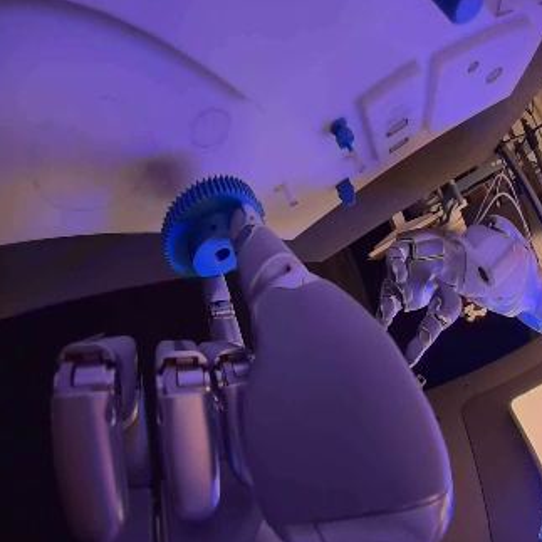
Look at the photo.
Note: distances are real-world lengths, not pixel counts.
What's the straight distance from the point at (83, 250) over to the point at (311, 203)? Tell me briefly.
Around 24 centimeters, point to point.
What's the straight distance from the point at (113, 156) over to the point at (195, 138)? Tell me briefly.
Around 4 centimeters, point to point.
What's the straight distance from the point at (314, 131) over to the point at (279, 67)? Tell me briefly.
Around 7 centimeters, point to point.
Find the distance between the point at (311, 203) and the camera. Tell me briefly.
Depth: 28 centimeters.
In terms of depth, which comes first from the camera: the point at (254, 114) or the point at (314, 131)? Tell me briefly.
That would be the point at (254, 114).
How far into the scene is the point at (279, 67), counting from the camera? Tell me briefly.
It's roughly 10 centimeters from the lens.
